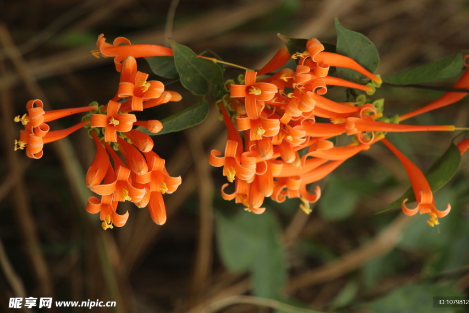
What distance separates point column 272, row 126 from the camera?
around 21.4 centimetres
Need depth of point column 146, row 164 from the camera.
around 22.3 centimetres
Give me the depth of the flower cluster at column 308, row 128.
around 23.1 centimetres
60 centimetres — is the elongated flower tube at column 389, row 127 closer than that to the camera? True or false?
true
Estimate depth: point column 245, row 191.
around 24.1 centimetres
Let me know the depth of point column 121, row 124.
around 21.5 centimetres
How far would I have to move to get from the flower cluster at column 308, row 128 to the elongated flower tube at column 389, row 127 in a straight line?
around 4.4 centimetres
